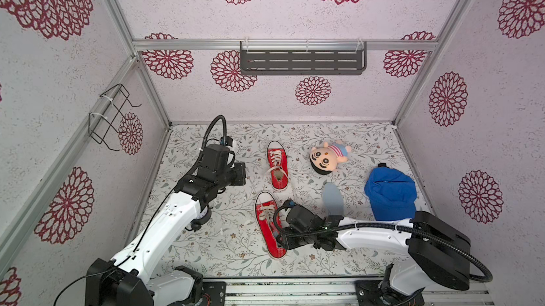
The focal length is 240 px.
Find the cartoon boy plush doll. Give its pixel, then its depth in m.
(324, 159), 0.990 m
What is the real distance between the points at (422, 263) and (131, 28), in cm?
114.1
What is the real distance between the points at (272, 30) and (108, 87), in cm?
61.5
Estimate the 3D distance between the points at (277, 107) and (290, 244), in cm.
68.8
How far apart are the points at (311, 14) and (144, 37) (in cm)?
64.0
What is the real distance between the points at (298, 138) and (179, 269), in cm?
74.0
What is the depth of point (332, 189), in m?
0.997
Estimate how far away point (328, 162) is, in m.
0.982
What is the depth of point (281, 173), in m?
0.980
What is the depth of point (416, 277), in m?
0.547
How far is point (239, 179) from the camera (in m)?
0.715
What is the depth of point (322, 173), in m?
1.026
